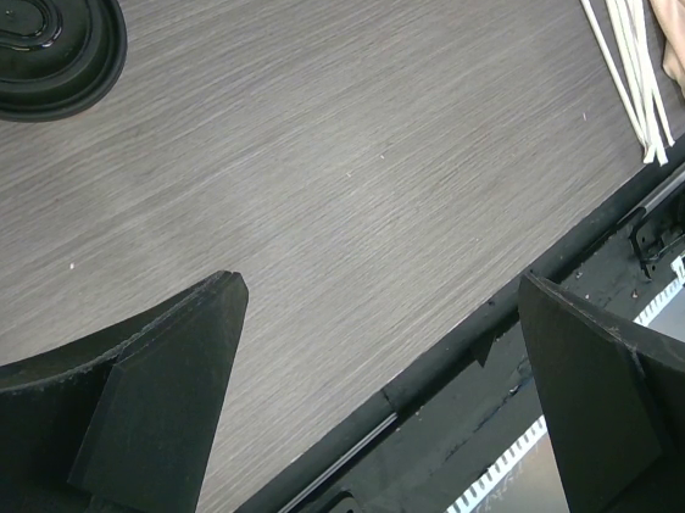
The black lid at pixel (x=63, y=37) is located 19 cm from the end effector's fingertips.
